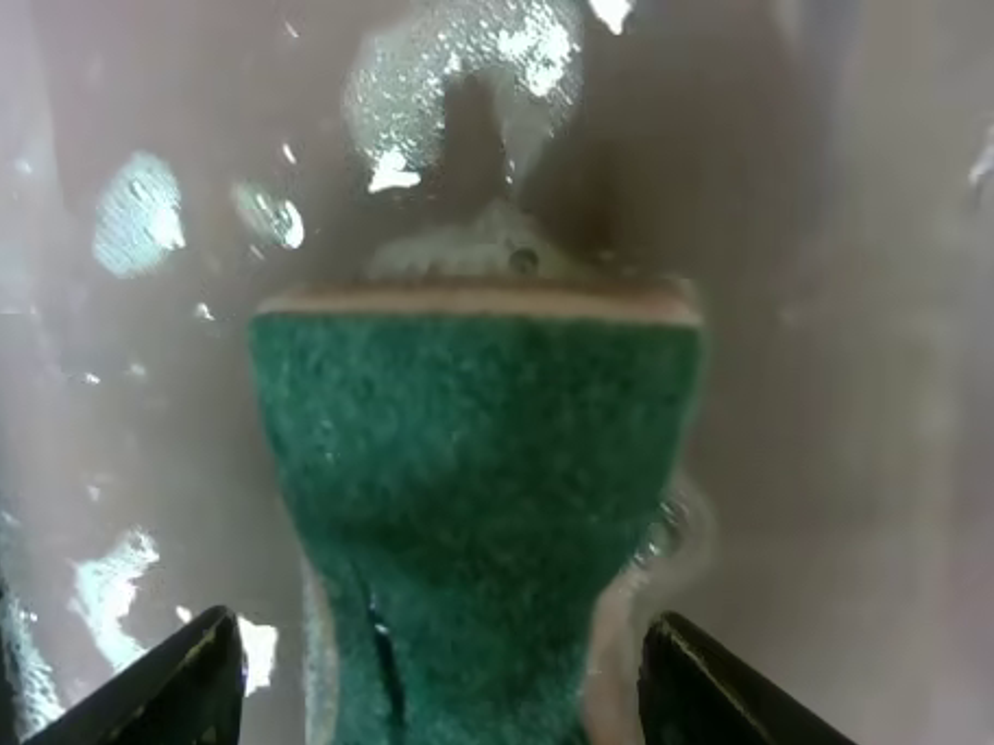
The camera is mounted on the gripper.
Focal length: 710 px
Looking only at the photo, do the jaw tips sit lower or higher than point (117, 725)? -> Higher.
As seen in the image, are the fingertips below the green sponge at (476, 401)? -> Yes.
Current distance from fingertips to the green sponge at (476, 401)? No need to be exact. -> Approx. 4 cm.
